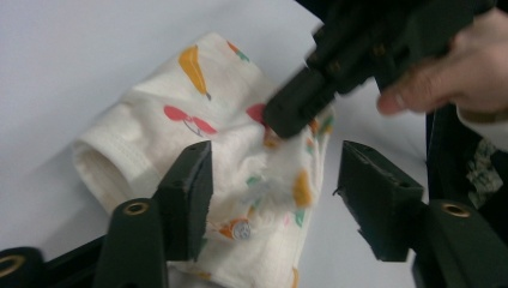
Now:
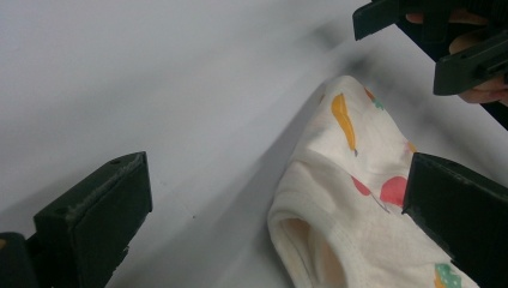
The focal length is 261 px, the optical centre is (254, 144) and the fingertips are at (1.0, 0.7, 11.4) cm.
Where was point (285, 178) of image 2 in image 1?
[102, 118]
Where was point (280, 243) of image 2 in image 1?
[90, 175]
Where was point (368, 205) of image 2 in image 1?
[174, 128]
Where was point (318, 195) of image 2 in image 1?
[120, 125]
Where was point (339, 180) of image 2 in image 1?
[148, 109]
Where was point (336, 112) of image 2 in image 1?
[182, 59]
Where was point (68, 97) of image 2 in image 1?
out of view
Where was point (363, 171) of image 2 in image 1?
[222, 113]
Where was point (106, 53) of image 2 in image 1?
out of view
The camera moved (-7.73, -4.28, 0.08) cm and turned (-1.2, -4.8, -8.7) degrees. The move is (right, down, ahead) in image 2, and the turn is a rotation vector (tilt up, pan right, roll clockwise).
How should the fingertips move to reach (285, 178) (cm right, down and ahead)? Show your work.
Same point in image 1: (102, 118)
Lens distortion: small
Without the rotation = (102, 118) rotated by (1.2, 4.8, 8.7) degrees = (135, 94)
Shift in x = 135 - 285 = -150 px
Pixels from centre = 135 - 254 = -119 px
Depth = (focal length * move right - pixels from centre * move ahead) / shift = (261 * (-7.73) - (-119) * 0.08) / (-150) = (-2017.53 - (-9.52)) / (-150) = -2008.01 / (-150) = 13.4 cm
Right of the camera = (x - centre x) * depth / focal length = (285 - 254) * 13.4 / 261 = 1.6 cm
Down from the camera = (y - centre y) * depth / focal length = (178 - 144) * 13.4 / 261 = 1.7 cm
From the fingertips = (right, down, depth) - fingertips = (1.6, 1.7, 13.4) - (1.0, 0.7, 11.4) = (0.6, 1.0, 2.0) cm
Between the fingers? no
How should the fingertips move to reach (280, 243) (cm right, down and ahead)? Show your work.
Same point in image 1: (90, 175)
Lens distortion: small
Without the rotation = (90, 175) rotated by (1.2, 4.8, 8.7) degrees = (117, 146)
Shift in x = 117 - 280 = -163 px
Pixels from centre = 117 - 254 = -137 px
Depth = (focal length * move right - pixels from centre * move ahead) / shift = (261 * (-7.73) - (-137) * 0.08) / (-163) = (-2017.53 - (-10.96)) / (-163) = -2006.57 / (-163) = 12.3 cm
Right of the camera = (x - centre x) * depth / focal length = (280 - 254) * 12.3 / 261 = 1.2 cm
Down from the camera = (y - centre y) * depth / focal length = (243 - 144) * 12.3 / 261 = 4.7 cm
From the fingertips = (right, down, depth) - fingertips = (1.2, 4.7, 12.3) - (1.0, 0.7, 11.4) = (0.2, 4.0, 0.9) cm
Between the fingers? no
